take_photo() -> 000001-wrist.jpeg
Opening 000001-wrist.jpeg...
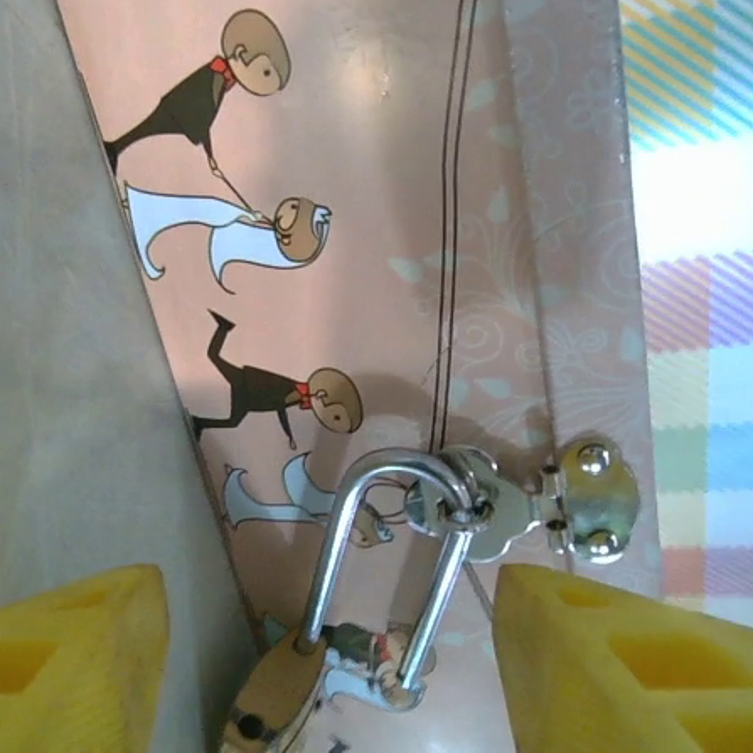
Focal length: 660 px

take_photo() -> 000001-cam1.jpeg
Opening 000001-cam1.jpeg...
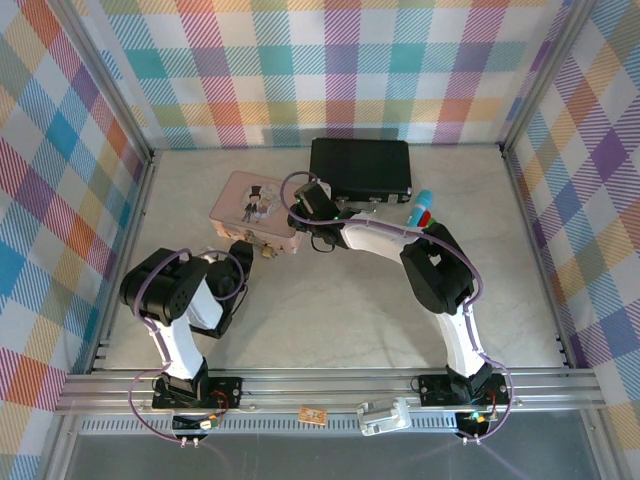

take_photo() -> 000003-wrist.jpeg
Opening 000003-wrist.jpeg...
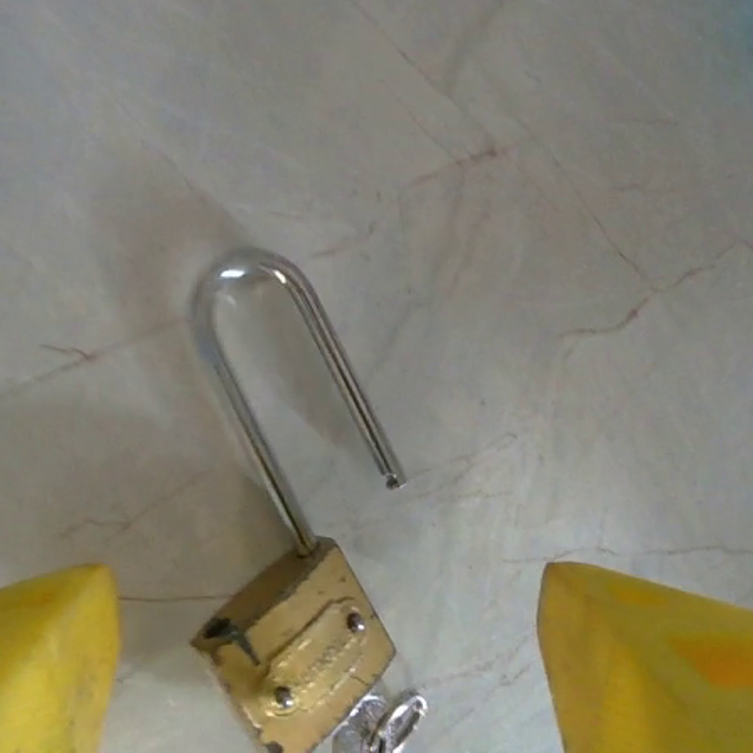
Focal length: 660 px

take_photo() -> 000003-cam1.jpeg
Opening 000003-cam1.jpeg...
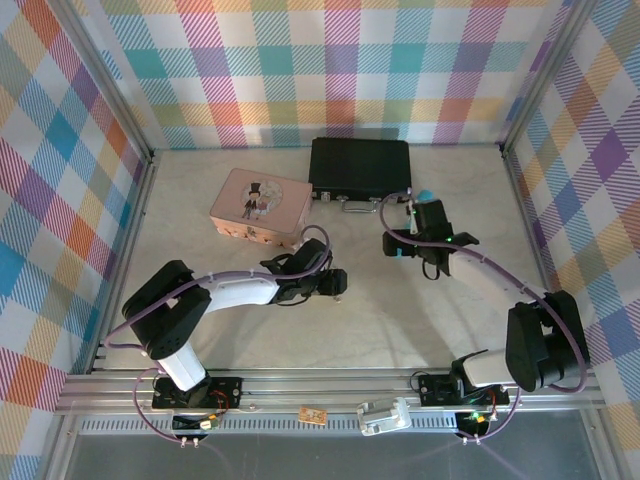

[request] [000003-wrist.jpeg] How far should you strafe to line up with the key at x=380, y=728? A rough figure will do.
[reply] Approximately 1 centimeter right.
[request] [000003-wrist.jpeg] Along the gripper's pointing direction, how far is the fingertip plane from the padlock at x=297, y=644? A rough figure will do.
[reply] Around 1 centimeter to go.
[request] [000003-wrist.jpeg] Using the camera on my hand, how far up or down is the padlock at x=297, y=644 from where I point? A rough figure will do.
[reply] The padlock at x=297, y=644 is 2 centimeters down.
